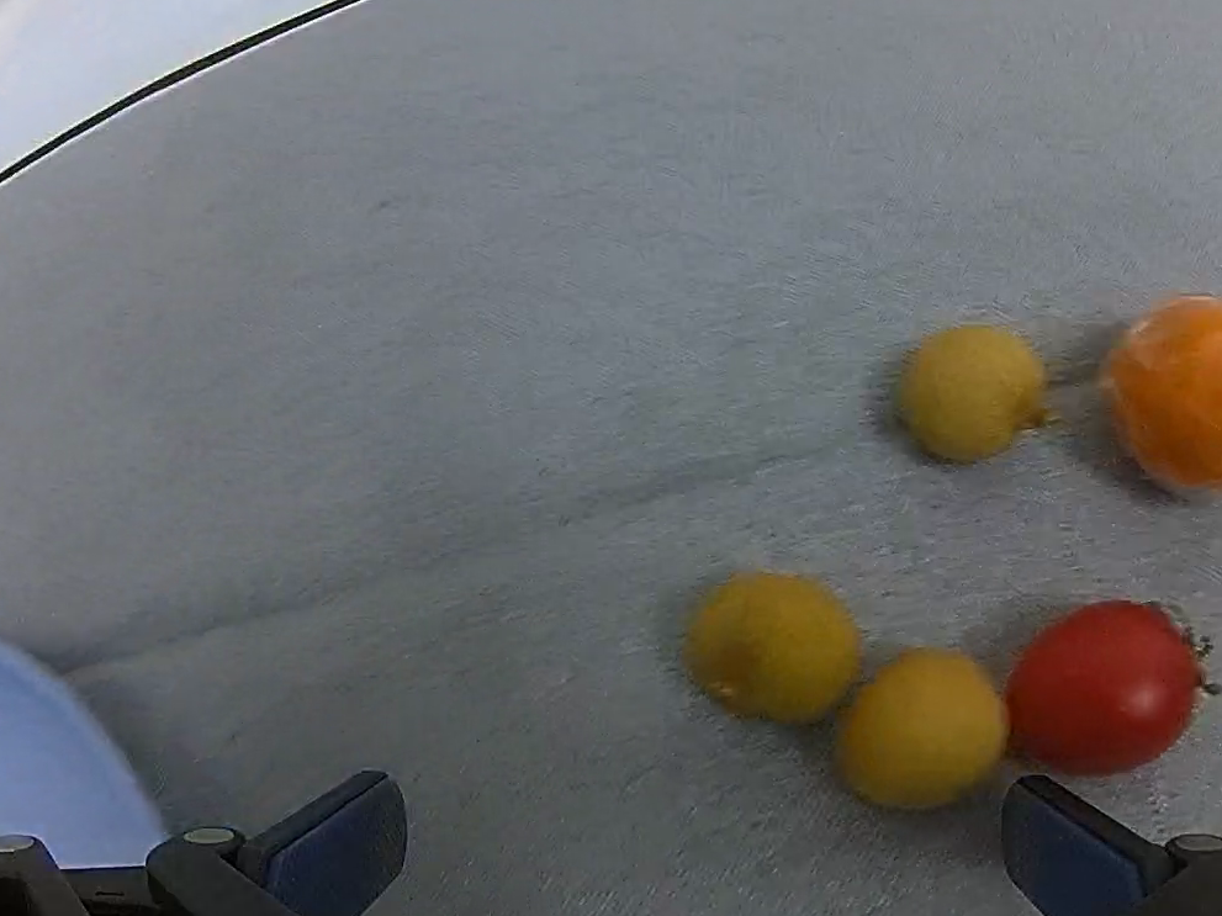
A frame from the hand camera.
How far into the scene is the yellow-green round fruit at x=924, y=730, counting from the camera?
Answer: 14.0 centimeters
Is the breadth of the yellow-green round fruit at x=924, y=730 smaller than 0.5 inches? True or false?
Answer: false
